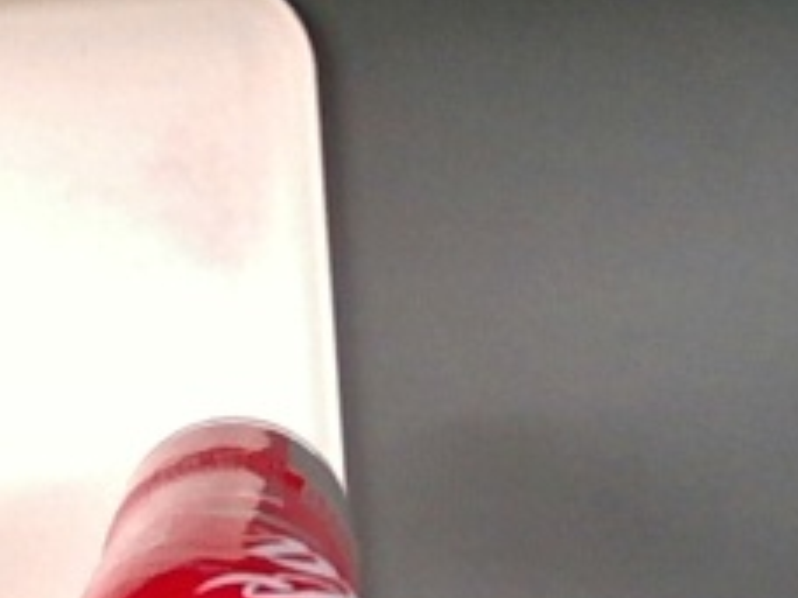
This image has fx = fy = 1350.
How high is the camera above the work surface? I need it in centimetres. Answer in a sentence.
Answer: The camera is at 43.8 cm.
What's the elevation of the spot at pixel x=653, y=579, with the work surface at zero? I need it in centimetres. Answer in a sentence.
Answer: It's 0.0 cm up.
